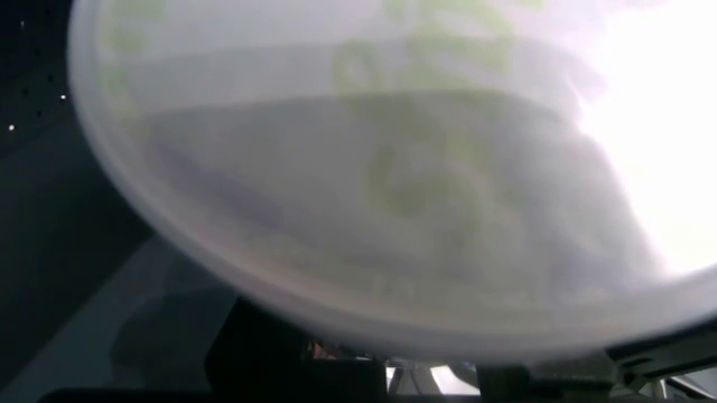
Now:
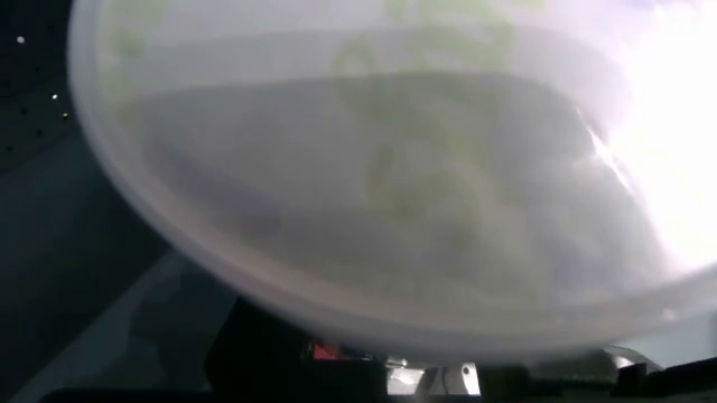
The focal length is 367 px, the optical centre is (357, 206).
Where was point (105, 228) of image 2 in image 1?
[34, 262]
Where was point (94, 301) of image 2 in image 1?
[24, 342]
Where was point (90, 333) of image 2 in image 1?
[20, 376]
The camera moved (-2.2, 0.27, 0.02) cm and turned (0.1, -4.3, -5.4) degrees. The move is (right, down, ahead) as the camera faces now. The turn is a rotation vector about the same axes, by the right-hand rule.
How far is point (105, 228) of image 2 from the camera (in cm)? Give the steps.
Match in image 1: (34, 262)
Lens distortion: small
Corrected for the turn = (34, 262) rotated by (-0.1, 4.3, 5.4) degrees = (76, 232)
Parallax in x = 76 - 105 = -29 px
Pixels from centre = 76 - 357 = -281 px
Depth = (focal length * move right - pixels from centre * move ahead) / parallax = (367 * (-2.2) - (-281) * 0.02) / (-29) = (-807.4 - (-5.62)) / (-29) = -801.78 / (-29) = 27.6 cm
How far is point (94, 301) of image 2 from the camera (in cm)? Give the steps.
Match in image 1: (24, 342)
Lens distortion: small
Corrected for the turn = (24, 342) rotated by (-0.1, 4.3, 5.4) degrees = (61, 305)
Parallax in x = 61 - 94 = -33 px
Pixels from centre = 61 - 357 = -296 px
Depth = (focal length * move right - pixels from centre * move ahead) / parallax = (367 * (-2.2) - (-296) * 0.02) / (-33) = (-807.4 - (-5.92)) / (-33) = -801.48 / (-33) = 24.3 cm
